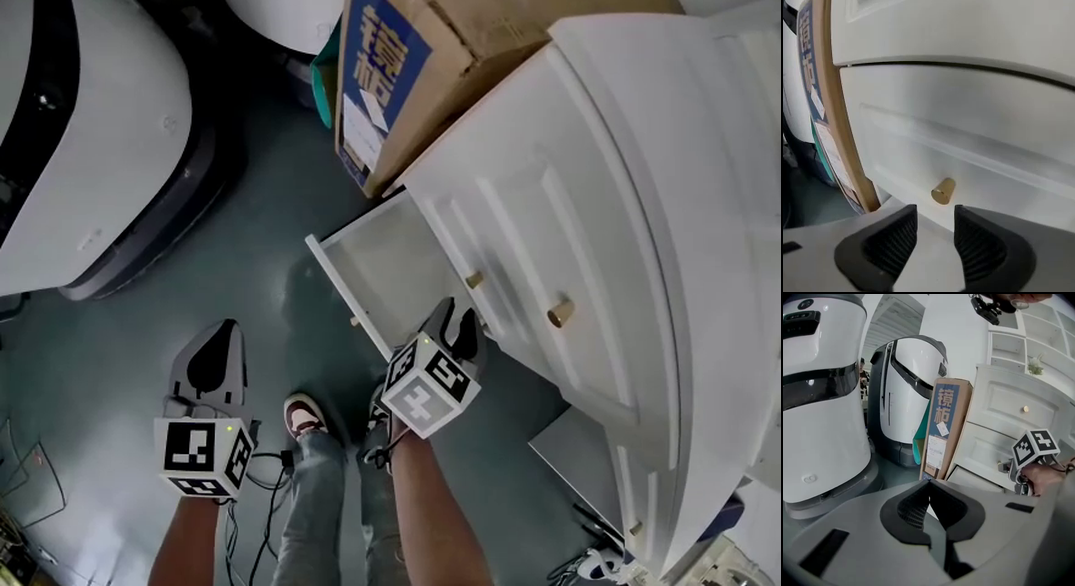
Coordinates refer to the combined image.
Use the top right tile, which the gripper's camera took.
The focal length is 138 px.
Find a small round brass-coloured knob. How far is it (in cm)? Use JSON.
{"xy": [942, 190], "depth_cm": 12.5}
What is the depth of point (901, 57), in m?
0.099
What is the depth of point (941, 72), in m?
0.093
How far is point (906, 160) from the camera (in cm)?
16.6
